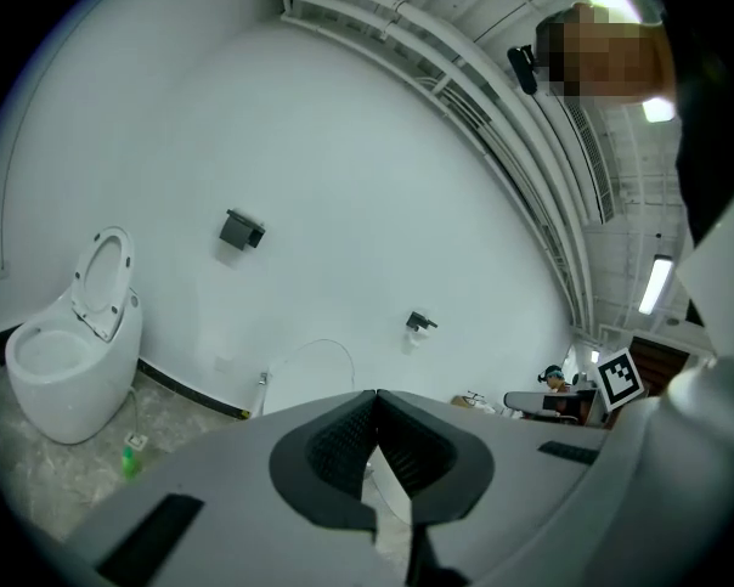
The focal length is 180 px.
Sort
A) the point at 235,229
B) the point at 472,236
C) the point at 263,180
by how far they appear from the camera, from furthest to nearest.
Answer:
the point at 472,236 → the point at 263,180 → the point at 235,229

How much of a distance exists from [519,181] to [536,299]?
134.5 cm

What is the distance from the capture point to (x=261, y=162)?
744mm

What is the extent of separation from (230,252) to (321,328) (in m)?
0.610

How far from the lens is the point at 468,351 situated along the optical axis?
1378 mm

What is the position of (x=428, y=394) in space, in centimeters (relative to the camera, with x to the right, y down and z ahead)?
(48.8, 80.7, 130.9)

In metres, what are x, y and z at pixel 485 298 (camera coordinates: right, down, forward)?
(0.972, 0.036, 1.348)

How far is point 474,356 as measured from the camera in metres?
1.419

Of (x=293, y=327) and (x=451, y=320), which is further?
(x=451, y=320)

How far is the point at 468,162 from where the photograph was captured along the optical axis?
3.667 feet

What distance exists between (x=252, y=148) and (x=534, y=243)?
2.522m

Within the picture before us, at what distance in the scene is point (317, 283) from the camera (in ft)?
3.065

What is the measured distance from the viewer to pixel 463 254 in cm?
120.7

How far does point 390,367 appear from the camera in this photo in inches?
45.38

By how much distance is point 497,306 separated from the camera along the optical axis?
1.420 metres

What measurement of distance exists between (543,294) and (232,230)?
299.6 cm

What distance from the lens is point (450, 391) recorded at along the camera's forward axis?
1392 mm

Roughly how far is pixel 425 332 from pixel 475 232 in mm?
845

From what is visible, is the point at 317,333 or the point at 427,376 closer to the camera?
the point at 317,333

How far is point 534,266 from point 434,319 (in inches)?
58.48

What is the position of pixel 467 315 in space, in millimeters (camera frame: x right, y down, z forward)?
(775, 167, 1305)

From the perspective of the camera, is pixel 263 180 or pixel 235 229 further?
pixel 263 180

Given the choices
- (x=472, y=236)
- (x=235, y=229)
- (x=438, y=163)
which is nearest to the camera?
(x=235, y=229)
